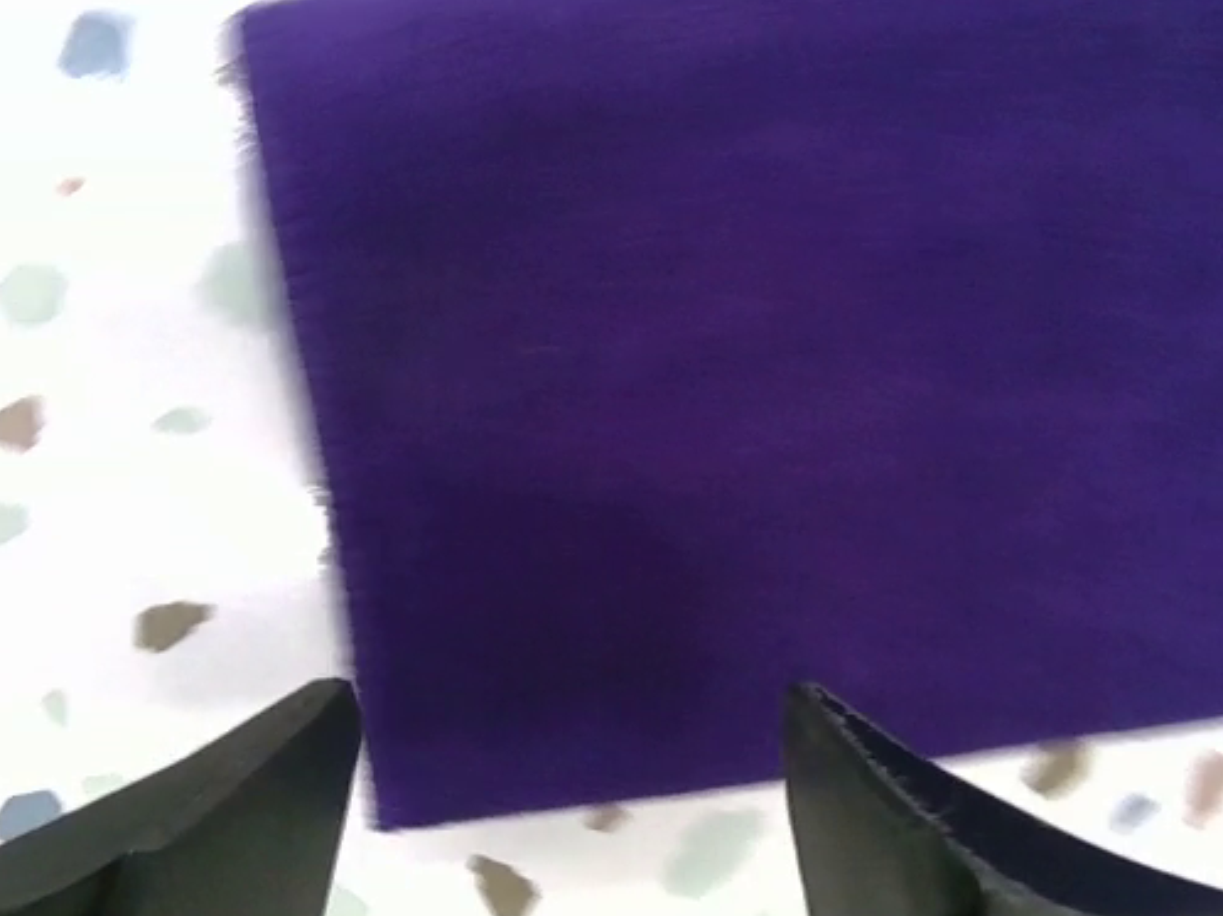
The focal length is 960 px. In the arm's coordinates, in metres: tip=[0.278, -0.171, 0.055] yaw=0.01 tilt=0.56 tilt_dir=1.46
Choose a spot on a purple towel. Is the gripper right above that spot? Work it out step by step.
Purple towel: pixel (877, 320)
Where the gripper would land: (557, 616)
Gap right in the image: about 0.059 m
Gap up in the image: about 0.056 m
Image right, in the arm's axes = (cos(yaw), sin(yaw)) = (cos(0.01), sin(0.01)) = (1.000, 0.010)
Image up, in the arm's axes = (-sin(yaw), cos(yaw)) = (-0.010, 1.000)
Move = gap right * image right + gap up * image up = 0.059 * (1.000, 0.010) + 0.056 * (-0.010, 1.000) = (0.058, 0.057) m
Goal = tip + move = (0.278, -0.171) + (0.058, 0.057) = (0.336, -0.114) m
Length of the move = sqrt(0.058^2 + 0.057^2) = 0.081 m
Lined up (within 0.02 m)? 0.081 >= 0.02, so no
